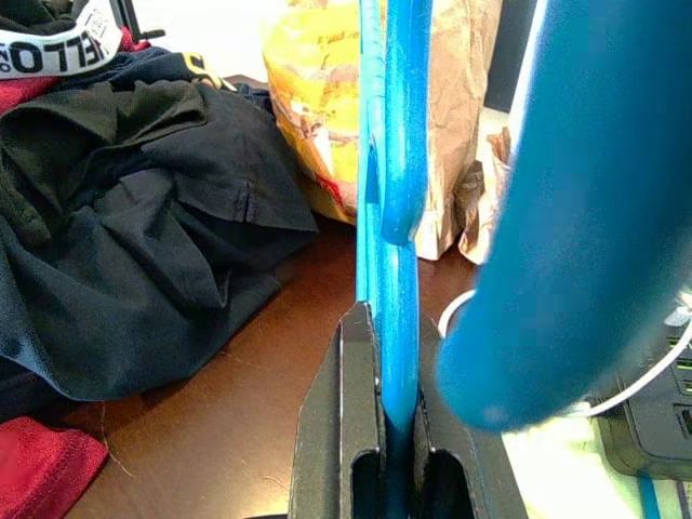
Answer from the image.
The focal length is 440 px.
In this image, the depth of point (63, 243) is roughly 29 centimetres.
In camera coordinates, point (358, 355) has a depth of 8 centimetres.
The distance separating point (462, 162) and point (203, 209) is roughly 25 centimetres.
